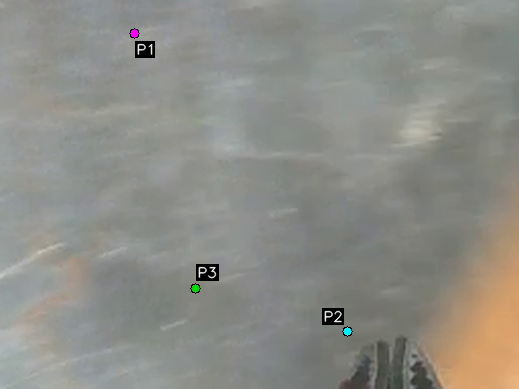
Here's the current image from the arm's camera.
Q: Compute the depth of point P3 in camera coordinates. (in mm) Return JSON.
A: {"value_mm": 327}
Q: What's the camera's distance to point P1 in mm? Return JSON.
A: {"value_mm": 343}
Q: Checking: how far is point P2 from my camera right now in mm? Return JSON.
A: {"value_mm": 320}
